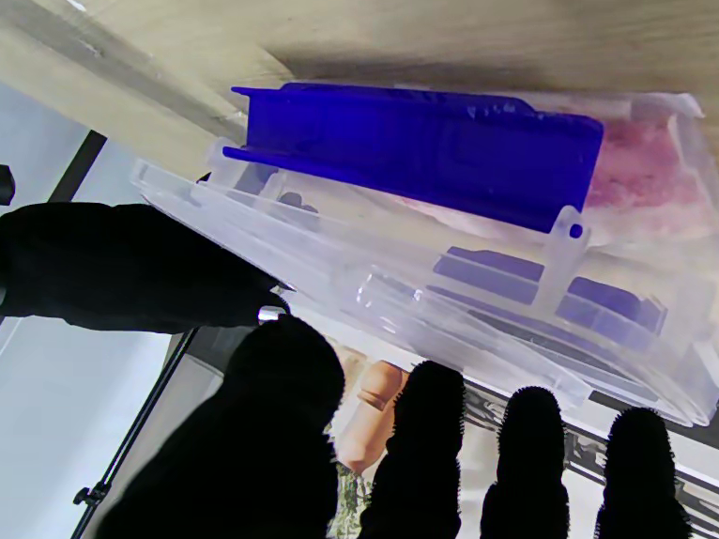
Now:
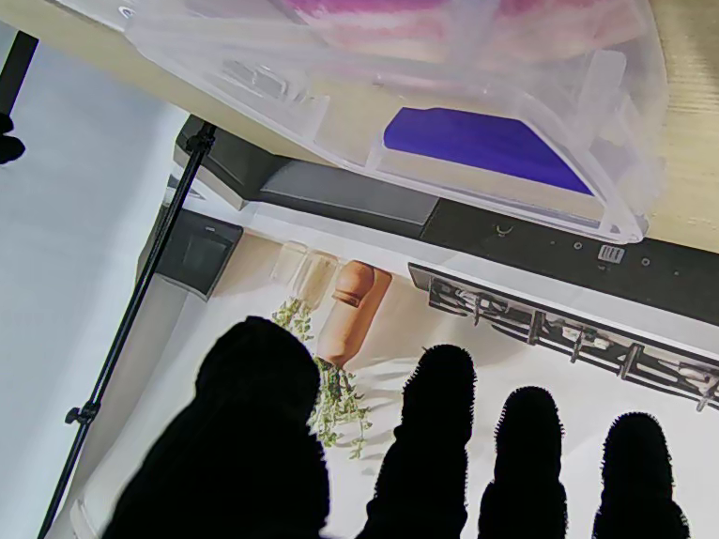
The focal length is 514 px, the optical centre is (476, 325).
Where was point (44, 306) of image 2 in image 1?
[72, 382]
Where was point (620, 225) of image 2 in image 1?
[688, 418]
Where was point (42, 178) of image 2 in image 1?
hidden
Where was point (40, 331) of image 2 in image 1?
[64, 406]
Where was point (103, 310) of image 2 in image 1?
[129, 388]
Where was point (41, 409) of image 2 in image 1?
[52, 486]
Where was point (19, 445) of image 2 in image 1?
[23, 522]
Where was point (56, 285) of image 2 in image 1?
[87, 362]
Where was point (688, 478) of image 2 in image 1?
out of view
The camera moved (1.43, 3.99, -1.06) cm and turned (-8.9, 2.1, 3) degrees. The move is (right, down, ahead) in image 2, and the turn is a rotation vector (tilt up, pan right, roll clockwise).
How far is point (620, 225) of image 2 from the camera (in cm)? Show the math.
Same point in image 1: (688, 418)
Lens distortion: small
With the camera's turn undone = (688, 418) rotated by (8.9, -2.1, -3) degrees = (666, 326)
Shift in y = 326 - 225 = 101 px
Pixels from centre = 326 - 325 = 1 px
Depth = (focal length * move down - pixels from centre * move ahead) / shift = (514 * 3.99 - 1 * (-1.06)) / 101 = (2050.86 - (-1.06)) / 101 = 2051.92 / 101 = 20.3 cm
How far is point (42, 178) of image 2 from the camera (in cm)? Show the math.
Same point in image 1: hidden, so can't triangulate
Depth: about 95.8 cm
